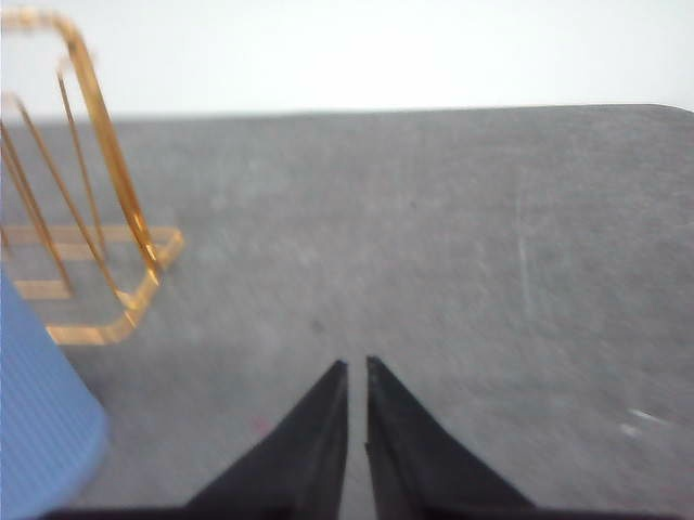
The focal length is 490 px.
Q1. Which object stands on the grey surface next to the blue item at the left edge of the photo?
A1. A gold-coloured wire rack

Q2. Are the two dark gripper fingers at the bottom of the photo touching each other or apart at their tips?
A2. Slightly apart

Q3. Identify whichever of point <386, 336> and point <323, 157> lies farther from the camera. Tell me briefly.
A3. point <323, 157>

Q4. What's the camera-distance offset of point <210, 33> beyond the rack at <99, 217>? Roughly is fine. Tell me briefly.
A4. About 19 centimeters.

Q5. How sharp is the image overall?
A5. The image is rather soft and blurry, with little fine detail visible.

